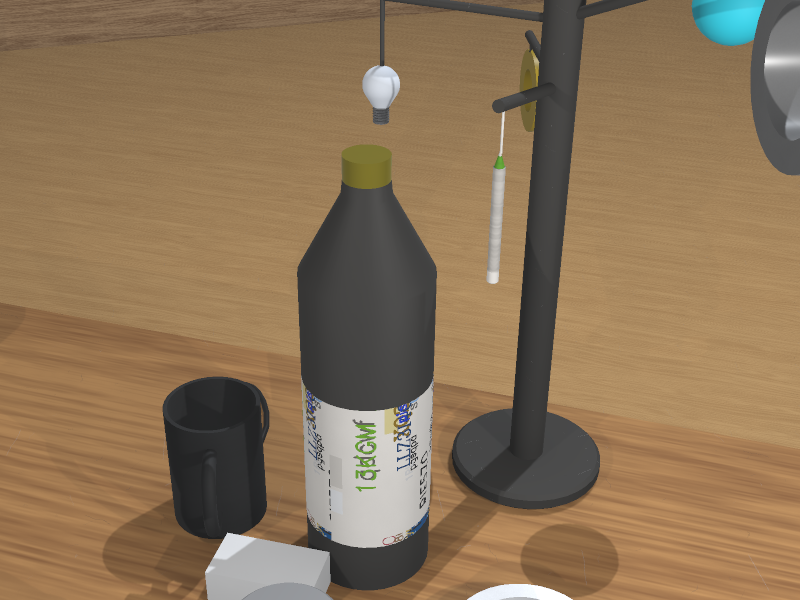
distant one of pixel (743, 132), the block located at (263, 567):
pixel (743, 132)
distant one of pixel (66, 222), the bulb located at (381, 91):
pixel (66, 222)
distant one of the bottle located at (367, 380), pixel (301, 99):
pixel (301, 99)
